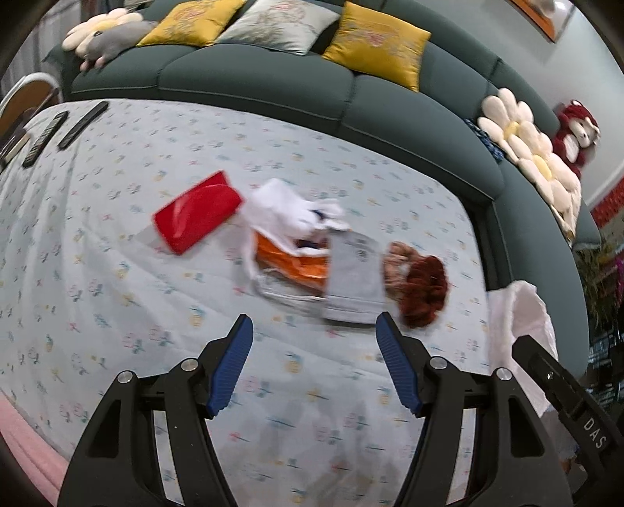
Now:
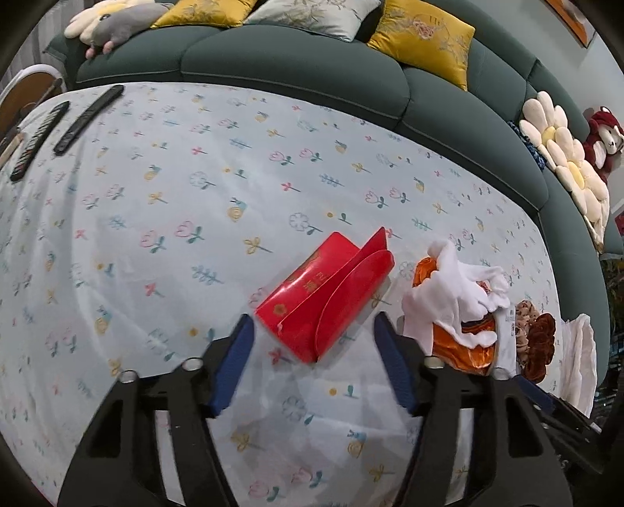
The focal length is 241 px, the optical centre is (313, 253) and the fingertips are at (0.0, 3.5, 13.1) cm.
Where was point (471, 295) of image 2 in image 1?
[294, 215]
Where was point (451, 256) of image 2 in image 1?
[272, 187]
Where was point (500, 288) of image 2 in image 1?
[332, 213]
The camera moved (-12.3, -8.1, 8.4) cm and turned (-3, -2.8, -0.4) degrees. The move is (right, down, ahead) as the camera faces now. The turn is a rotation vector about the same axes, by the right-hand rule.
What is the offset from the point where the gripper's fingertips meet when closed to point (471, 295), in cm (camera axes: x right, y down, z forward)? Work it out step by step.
Match in image 1: (294, 215)
Lens distortion: too large to triangulate
Depth ≈ 14.4 cm
Right of the camera ≈ 11.4 cm
Down from the camera ≈ 3.1 cm
Offset = (right, down, depth) - fingertips = (11.4, 3.1, 14.4) - (0.0, 3.5, 13.1) = (11.4, -0.4, 1.3) cm
Between the fingers? no
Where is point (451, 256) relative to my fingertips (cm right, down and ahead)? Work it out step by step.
Match in image 1: (272, 187)
Lens distortion: too large to triangulate
Depth ≈ 14.6 cm
Right of the camera ≈ 9.5 cm
Down from the camera ≈ 0.3 cm
Offset = (right, down, depth) - fingertips = (9.5, 0.3, 14.6) - (0.0, 3.5, 13.1) = (9.5, -3.2, 1.5) cm
Between the fingers? no
